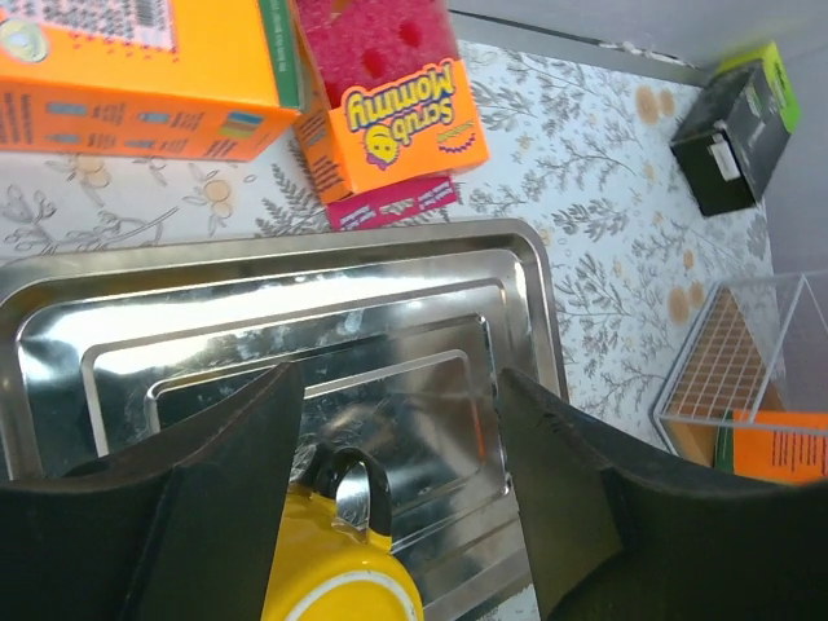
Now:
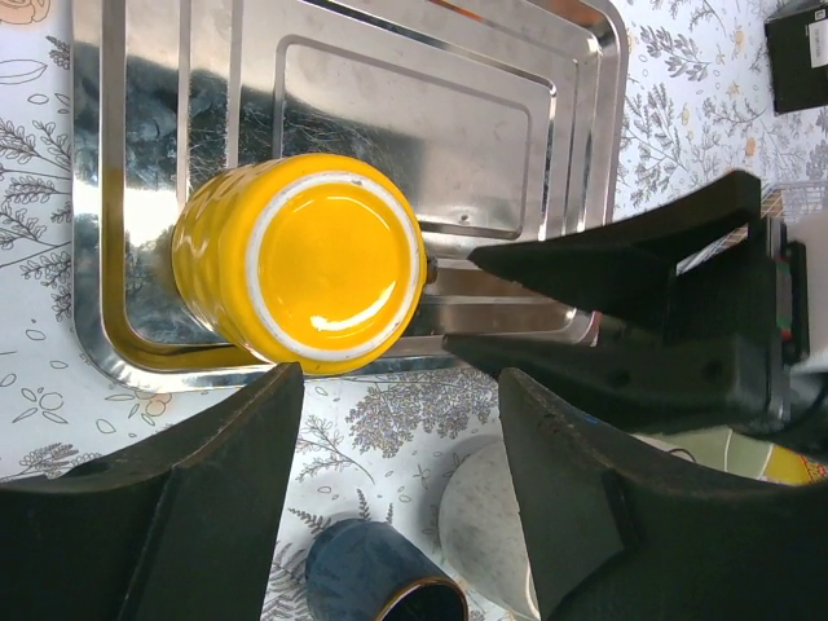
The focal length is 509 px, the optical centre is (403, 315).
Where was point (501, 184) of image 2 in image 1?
[452, 435]
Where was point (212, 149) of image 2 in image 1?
hidden
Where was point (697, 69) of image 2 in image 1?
[618, 220]
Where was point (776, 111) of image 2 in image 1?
[704, 215]
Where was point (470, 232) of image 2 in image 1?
[432, 496]
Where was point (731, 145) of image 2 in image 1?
[669, 268]
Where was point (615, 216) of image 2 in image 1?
[573, 397]
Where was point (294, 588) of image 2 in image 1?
out of view
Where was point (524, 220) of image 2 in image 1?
[484, 454]
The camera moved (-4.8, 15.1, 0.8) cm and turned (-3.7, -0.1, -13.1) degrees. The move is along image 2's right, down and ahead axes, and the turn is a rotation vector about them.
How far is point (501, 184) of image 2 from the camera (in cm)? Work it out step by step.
Same point in image 1: (452, 435)
Lens distortion: small
With the camera's turn undone = (452, 435) rotated by (3.7, 0.1, 13.1) degrees = (428, 409)
Parallax in y = 409 - 184 = 225 px
Pixels from centre = 409 - 315 = 94 px
Depth = (focal length * move down - pixels from centre * move ahead) / parallax = (509 * 15.1 - 94 * 0.8) / 225 = (7685.9 - 75.2) / 225 = 7610.7 / 225 = 33.8 cm
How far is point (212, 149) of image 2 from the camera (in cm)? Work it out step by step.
Same point in image 1: hidden, so can't triangulate
Depth by eye ≈ 23.6 cm
